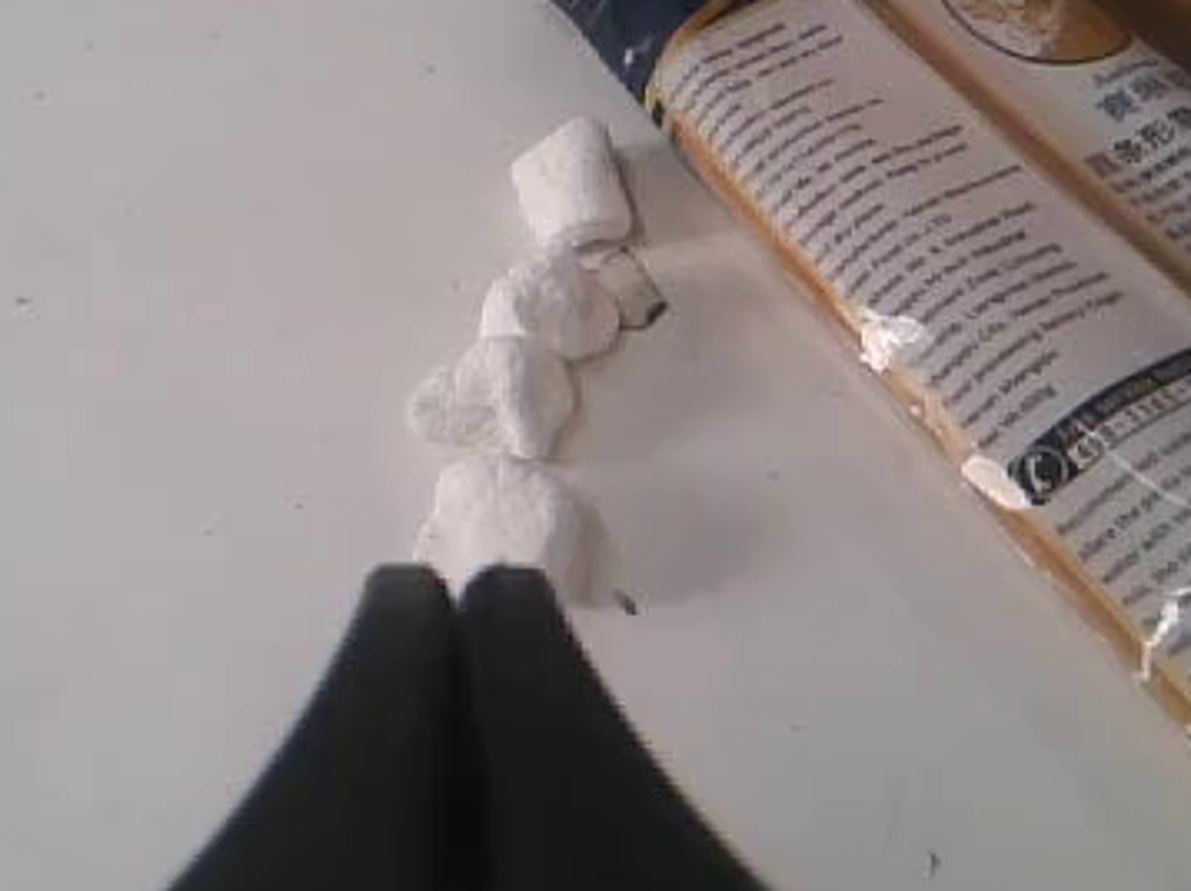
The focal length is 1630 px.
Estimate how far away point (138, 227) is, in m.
0.35
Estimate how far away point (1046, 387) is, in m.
0.26
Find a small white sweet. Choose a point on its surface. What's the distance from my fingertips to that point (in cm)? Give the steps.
Where the fingertips would meet: at (460, 683), depth ≈ 12.0 cm
Small white sweet: at (500, 397), depth ≈ 28.7 cm
Ahead = object depth - fingertip depth = 28.7 - 12.0 = 16.7 cm
Right of the fingertips ≈ 0.9 cm
Down from the fingertips ≈ -0.6 cm
Straight-line distance = √(ahead² + right² + down²) = √(16.7² + 0.9² + (-0.6)²) = 16.7 cm
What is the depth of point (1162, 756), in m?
0.24
